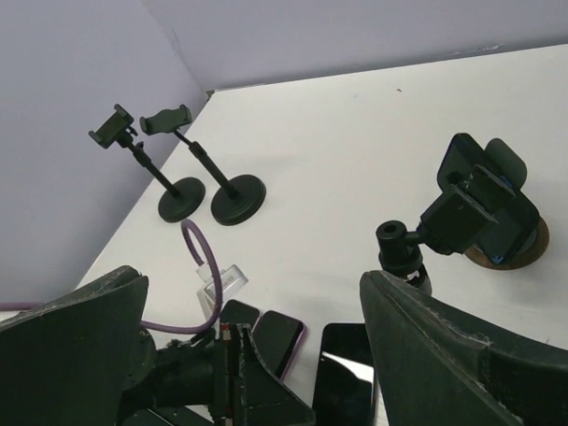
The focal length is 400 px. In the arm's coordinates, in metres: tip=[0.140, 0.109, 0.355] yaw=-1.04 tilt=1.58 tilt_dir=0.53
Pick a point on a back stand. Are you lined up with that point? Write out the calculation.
Back stand: pixel (538, 245)
Going straight down, the gripper lands: below the picture
Offset right in the picture ~ 0.167 m
Offset up in the picture ~ 0.191 m
Picture right, in the arm's axes = (cos(yaw), sin(yaw)) = (cos(-1.04), sin(-1.04)) = (0.506, -0.862)
Picture up, in the arm's axes = (-sin(yaw), cos(yaw)) = (0.862, 0.506)
Move = offset right * picture right + offset up * picture up = 0.167 * (0.506, -0.862) + 0.191 * (0.862, 0.506) = (0.249, -0.047) m
New position = tip + move = (0.140, 0.109) + (0.249, -0.047) = (0.389, 0.062) m
Distance to move = sqrt(0.249**2 + (-0.047)**2) = 0.253 m
Lined up (within 0.02 m)? 0.253 >= 0.02, so no
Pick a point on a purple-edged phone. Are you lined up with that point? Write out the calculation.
Purple-edged phone: pixel (278, 332)
Going straight down, the gripper lands: below the picture
Offset right in the picture ~ -0.157 m
Offset up in the picture ~ 0.157 m
Picture right, in the arm's axes = (cos(yaw), sin(yaw)) = (cos(-1.04), sin(-1.04)) = (0.506, -0.862)
Picture up, in the arm's axes = (-sin(yaw), cos(yaw)) = (0.862, 0.506)
Move = offset right * picture right + offset up * picture up = -0.157 * (0.506, -0.862) + 0.157 * (0.862, 0.506) = (0.056, 0.215) m
New position = tip + move = (0.140, 0.109) + (0.056, 0.215) = (0.196, 0.324) m
Distance to move = sqrt(0.056**2 + 0.215**2) = 0.222 m
Lined up (within 0.02 m)? 0.222 >= 0.02, so no
